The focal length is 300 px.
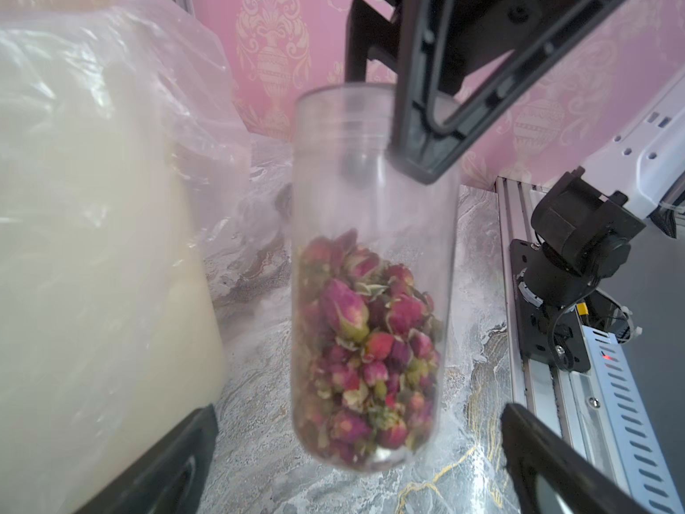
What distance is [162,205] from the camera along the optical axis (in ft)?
0.380

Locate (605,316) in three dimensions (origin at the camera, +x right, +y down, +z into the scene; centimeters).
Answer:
(33.7, 7.1, 36.3)

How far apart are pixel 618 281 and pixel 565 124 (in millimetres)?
288

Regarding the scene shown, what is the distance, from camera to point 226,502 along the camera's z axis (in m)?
0.229

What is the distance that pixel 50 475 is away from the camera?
9.8cm

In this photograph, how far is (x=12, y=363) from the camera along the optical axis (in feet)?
0.274

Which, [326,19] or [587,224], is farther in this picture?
[326,19]

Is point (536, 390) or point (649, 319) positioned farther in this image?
point (649, 319)

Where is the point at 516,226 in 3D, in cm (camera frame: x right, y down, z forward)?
(30.4, -5.0, 50.0)

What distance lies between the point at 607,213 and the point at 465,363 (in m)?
0.194

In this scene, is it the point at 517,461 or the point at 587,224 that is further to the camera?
the point at 587,224

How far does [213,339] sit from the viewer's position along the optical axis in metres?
0.244

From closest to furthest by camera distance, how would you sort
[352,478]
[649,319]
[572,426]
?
[352,478]
[572,426]
[649,319]

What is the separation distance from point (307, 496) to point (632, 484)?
0.273 metres

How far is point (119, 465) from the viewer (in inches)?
6.30

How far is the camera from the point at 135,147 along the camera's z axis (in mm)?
102

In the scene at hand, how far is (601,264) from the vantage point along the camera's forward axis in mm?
272

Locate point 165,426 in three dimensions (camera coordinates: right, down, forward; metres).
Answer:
(-0.115, 0.104, 0.204)

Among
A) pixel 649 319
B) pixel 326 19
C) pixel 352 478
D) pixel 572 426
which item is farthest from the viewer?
pixel 326 19

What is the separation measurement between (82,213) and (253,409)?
0.232 meters

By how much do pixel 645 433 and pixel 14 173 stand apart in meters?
0.452

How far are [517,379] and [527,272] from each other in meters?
0.134

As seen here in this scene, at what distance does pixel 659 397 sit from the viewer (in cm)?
29.7
